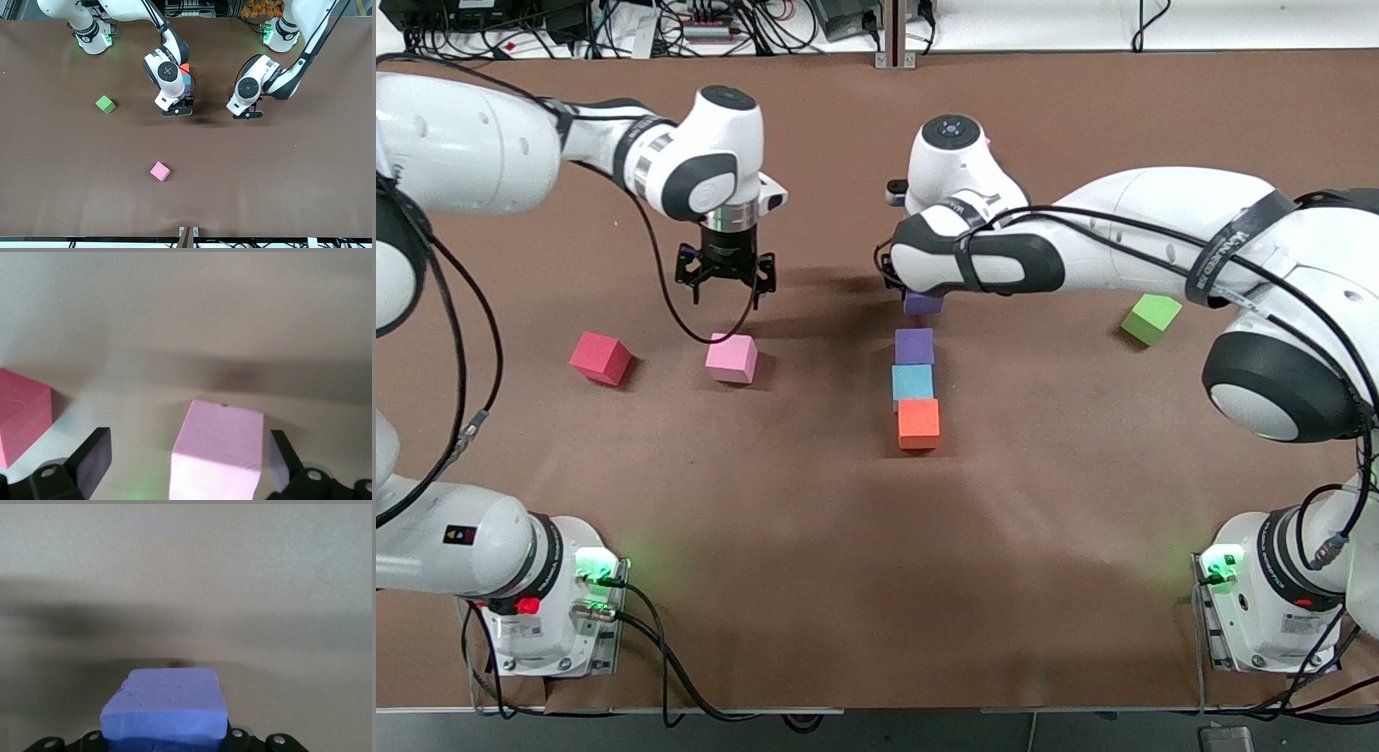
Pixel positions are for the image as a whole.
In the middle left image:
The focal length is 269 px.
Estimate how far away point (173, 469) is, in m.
0.189
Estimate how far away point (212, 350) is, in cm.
20.7
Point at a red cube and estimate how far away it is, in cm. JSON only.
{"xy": [14, 410], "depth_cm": 23.5}
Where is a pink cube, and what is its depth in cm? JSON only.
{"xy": [219, 456], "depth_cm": 18.2}
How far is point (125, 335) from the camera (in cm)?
21.8
